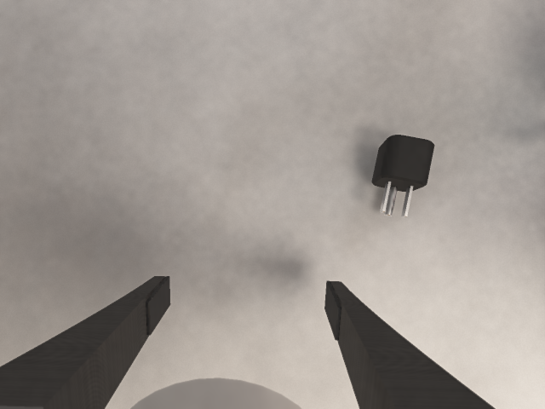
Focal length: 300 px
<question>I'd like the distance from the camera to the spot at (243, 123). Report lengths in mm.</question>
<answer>The distance from the camera to the spot at (243, 123) is 215 millimeters.</answer>
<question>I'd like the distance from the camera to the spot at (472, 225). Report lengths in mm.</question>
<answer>The distance from the camera to the spot at (472, 225) is 193 millimeters.</answer>
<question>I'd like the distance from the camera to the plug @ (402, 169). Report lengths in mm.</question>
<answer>The distance from the camera to the plug @ (402, 169) is 167 millimeters.</answer>
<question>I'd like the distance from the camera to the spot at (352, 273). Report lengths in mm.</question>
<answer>The distance from the camera to the spot at (352, 273) is 198 millimeters.</answer>
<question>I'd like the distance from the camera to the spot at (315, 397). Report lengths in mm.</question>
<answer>The distance from the camera to the spot at (315, 397) is 193 millimeters.</answer>
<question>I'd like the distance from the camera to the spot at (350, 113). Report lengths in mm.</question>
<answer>The distance from the camera to the spot at (350, 113) is 208 millimeters.</answer>
